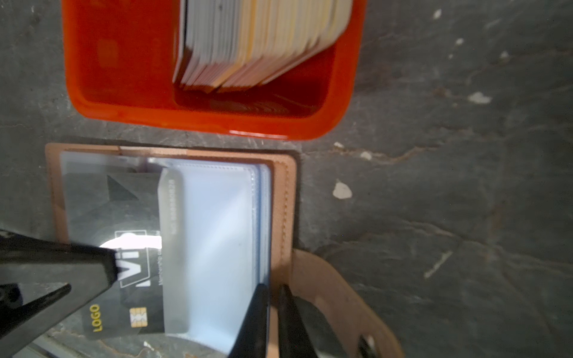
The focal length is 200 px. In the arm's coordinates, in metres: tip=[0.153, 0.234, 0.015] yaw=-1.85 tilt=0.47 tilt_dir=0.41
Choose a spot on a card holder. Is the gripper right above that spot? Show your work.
Card holder: pixel (283, 198)
Going straight down, the gripper lands at: (272, 292)
Error right in the image ≈ 0.005 m
Error up in the image ≈ 0.042 m
Image right, in the arm's axes = (cos(yaw), sin(yaw)) = (cos(-1.85), sin(-1.85)) = (-0.276, -0.961)
Image up, in the arm's axes = (-sin(yaw), cos(yaw)) = (0.961, -0.276)
Move = error right · image right + error up · image up = 0.005 · (-0.276, -0.961) + 0.042 · (0.961, -0.276) = (0.039, -0.016) m
Target = tip + move = (0.153, 0.234) + (0.039, -0.016) = (0.192, 0.218) m
Distance to move = √(0.039² + (-0.016)²) = 0.042 m
Lined up (within 0.02 m)? 0.042 ≥ 0.02, so no
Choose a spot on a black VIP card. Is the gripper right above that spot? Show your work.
Black VIP card: pixel (102, 210)
Going straight down, the gripper lands at: (272, 292)
Error right in the image ≈ -0.098 m
Error up in the image ≈ 0.033 m
Image right, in the arm's axes = (cos(yaw), sin(yaw)) = (cos(-1.85), sin(-1.85)) = (-0.276, -0.961)
Image up, in the arm's axes = (-sin(yaw), cos(yaw)) = (0.961, -0.276)
Move = error right · image right + error up · image up = -0.098 · (-0.276, -0.961) + 0.033 · (0.961, -0.276) = (0.059, 0.085) m
Target = tip + move = (0.153, 0.234) + (0.059, 0.085) = (0.212, 0.319) m
Distance to move = √(0.059² + 0.085²) = 0.103 m
Lined up (within 0.02 m)? 0.103 ≥ 0.02, so no
